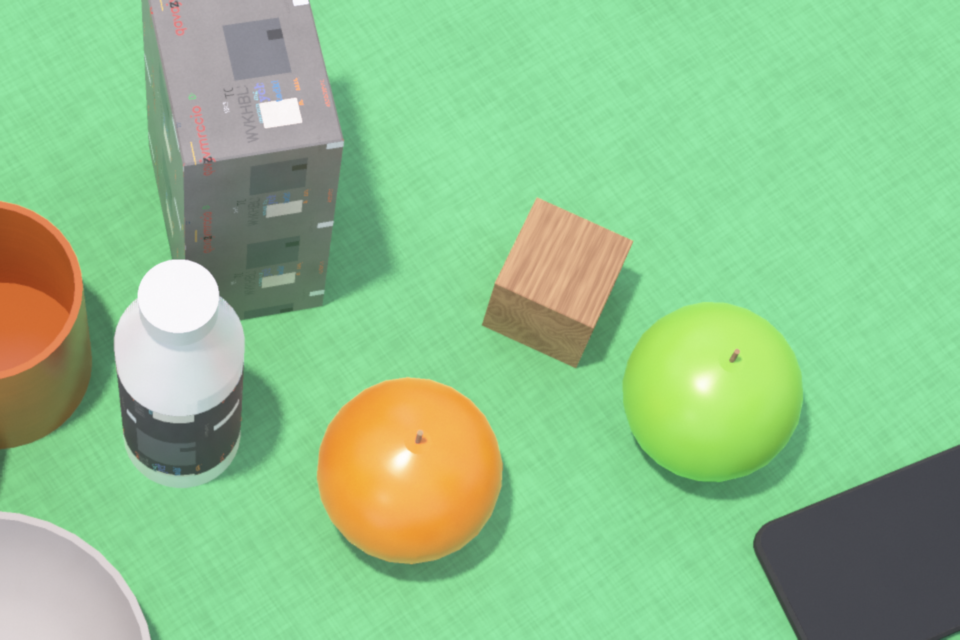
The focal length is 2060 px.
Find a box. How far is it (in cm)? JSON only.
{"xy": [244, 146], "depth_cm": 78.8}
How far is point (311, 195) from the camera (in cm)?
83.2
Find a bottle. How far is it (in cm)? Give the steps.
Position in the image: (180, 376)
Edges: (117, 374), (242, 374)
Apparent size = 242 - 117 = 125 px
Real size ~ 4.9 cm
Depth = focal length * real size / apparent size = 2060 * 4.9 / 125 = 80.8 cm
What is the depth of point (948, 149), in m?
1.015
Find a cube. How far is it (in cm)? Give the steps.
Position in the image: (556, 282)
Edges: (526, 345), (584, 219)
Apparent size = sqrt((584 - 526)**2 + (345 - 219)**2) = 139 px
Real size ~ 6.5 cm
Depth = focal length * real size / apparent size = 2060 * 6.5 / 139 = 96.3 cm
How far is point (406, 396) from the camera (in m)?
0.855
